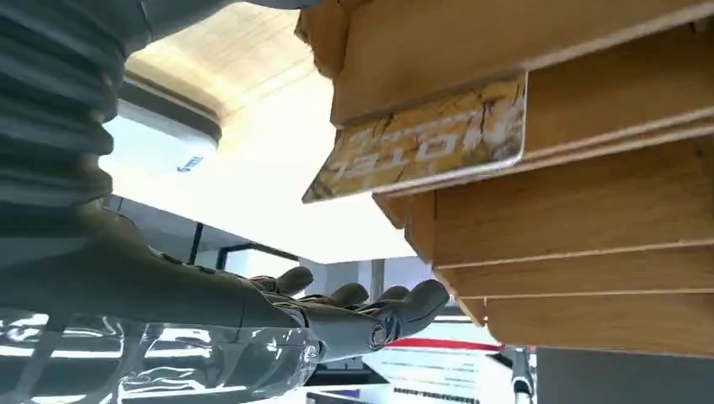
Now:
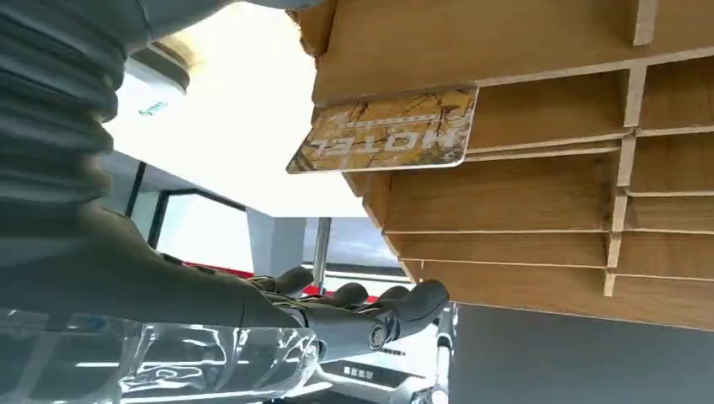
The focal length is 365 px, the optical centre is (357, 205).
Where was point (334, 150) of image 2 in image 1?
[356, 170]
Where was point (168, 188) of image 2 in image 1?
[227, 246]
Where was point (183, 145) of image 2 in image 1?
[226, 199]
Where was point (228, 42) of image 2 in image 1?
[254, 88]
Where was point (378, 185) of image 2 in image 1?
[421, 214]
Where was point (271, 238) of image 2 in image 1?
[324, 287]
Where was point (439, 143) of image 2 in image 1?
[486, 141]
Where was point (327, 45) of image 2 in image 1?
[342, 64]
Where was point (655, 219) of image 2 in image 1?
out of view
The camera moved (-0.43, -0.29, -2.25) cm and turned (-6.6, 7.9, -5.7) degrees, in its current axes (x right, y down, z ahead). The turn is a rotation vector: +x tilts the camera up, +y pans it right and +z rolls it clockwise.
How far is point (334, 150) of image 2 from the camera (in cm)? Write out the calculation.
In image 1: (356, 170)
Lens distortion: small
With the camera's turn undone = (356, 170) rotated by (6.6, -7.9, 5.7) degrees = (311, 124)
Shift in y = 124 - 150 = -26 px
Pixels from centre = 124 - 205 = -81 px
Depth = (focal length · move down - pixels from centre · move ahead) / shift = (365 · (-0.29) - (-81) · (-2.25)) / (-26) = (-105.85 - 182.25) / (-26) = -288.1 / (-26) = 11.1 cm
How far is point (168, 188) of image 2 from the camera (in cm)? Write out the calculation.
In image 1: (227, 246)
Lens distortion: small
With the camera's turn undone = (227, 246) rotated by (6.6, -7.9, 5.7) degrees = (166, 189)
Shift in x = 166 - 168 = -2 px, too small to triangulate
Depth ≈ 355.5 cm
